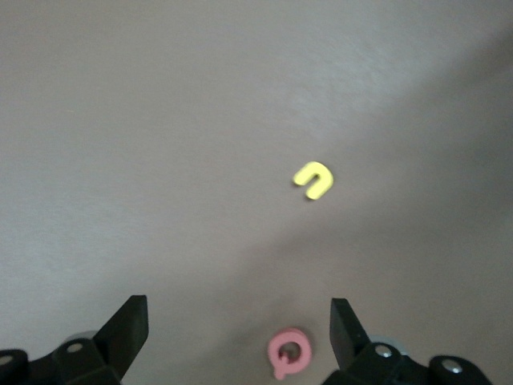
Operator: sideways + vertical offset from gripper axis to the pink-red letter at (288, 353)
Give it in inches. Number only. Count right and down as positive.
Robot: (+1.3, +2.6)
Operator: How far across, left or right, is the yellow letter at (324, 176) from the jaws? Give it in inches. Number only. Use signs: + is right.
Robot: +2.3
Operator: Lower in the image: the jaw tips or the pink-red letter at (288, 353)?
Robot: the pink-red letter at (288, 353)
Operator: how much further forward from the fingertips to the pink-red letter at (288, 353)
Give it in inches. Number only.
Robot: 2.8
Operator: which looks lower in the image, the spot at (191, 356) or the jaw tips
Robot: the spot at (191, 356)
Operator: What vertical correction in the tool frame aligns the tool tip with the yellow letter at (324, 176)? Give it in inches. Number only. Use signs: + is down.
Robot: -2.8
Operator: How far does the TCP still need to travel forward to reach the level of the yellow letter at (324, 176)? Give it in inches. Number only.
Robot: 2.9
